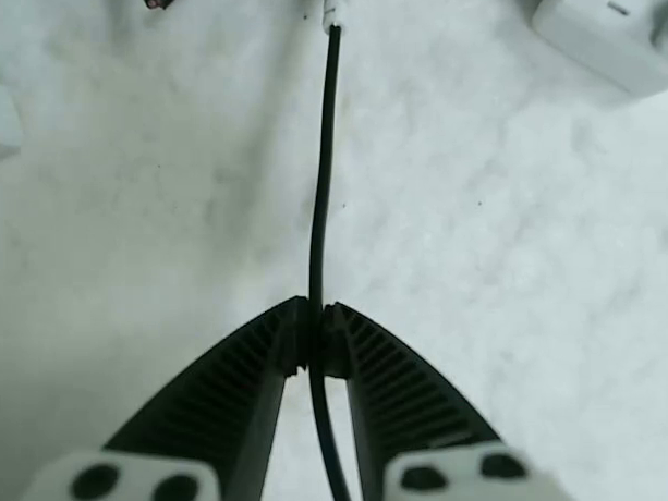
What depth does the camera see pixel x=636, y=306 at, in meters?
about 0.169m
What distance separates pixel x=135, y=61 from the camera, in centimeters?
about 16.1cm
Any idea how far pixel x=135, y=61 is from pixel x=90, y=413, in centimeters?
about 11.7cm
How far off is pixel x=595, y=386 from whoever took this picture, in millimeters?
about 170mm
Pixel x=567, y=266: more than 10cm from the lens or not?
yes
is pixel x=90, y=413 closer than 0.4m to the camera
yes
